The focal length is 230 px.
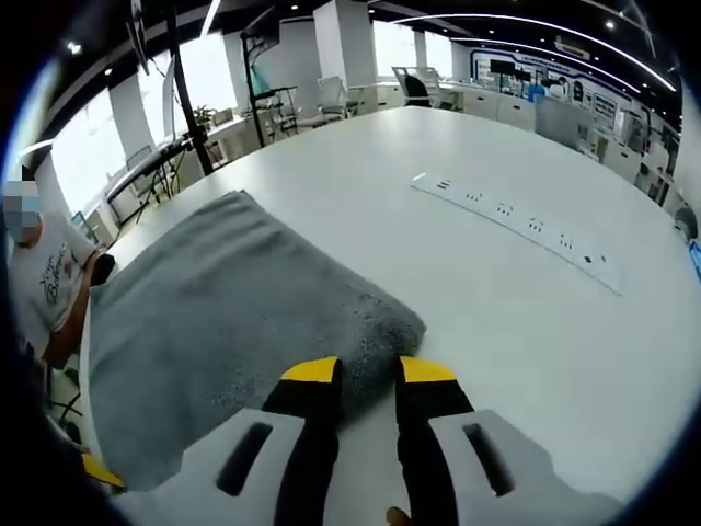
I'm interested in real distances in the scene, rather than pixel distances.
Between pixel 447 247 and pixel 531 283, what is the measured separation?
8.3 cm

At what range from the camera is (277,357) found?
0.13 m

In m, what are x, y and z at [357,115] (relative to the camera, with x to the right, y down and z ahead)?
(-0.081, -2.338, 3.366)

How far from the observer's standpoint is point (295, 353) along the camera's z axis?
13.0 cm

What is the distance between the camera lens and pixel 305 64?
3.24 m

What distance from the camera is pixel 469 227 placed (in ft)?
0.69

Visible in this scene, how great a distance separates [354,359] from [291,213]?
0.20m

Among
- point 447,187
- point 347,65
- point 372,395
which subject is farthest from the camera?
point 347,65

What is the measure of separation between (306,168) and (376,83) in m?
4.42

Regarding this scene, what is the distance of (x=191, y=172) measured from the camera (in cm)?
164.4

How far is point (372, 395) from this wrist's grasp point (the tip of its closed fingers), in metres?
0.03

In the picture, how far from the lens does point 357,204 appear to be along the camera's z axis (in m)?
0.26

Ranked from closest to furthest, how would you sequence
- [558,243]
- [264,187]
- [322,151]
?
[558,243] < [264,187] < [322,151]

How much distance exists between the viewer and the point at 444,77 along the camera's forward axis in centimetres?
450.1

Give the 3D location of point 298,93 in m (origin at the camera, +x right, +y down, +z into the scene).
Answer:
(-1.230, -3.110, 3.531)

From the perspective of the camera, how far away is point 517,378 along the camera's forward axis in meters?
0.11

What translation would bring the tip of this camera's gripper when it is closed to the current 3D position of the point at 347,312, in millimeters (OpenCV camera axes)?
(-21, -18, 18)

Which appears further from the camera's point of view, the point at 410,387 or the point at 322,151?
the point at 322,151

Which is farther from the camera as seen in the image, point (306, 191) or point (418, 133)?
point (418, 133)

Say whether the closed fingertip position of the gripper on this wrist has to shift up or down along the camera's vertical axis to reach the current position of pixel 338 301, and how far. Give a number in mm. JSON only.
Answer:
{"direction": "up", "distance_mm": 24}

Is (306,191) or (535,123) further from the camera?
(535,123)

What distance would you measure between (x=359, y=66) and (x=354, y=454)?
4.66 metres

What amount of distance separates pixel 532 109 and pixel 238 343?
2.55 meters

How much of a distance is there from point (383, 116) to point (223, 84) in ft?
14.33

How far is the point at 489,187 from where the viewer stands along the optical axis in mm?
266

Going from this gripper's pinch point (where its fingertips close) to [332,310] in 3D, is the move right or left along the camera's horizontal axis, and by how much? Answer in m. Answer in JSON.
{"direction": "left", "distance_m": 0.031}

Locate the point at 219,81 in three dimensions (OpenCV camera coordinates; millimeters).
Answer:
(-2637, -3209, 2723)
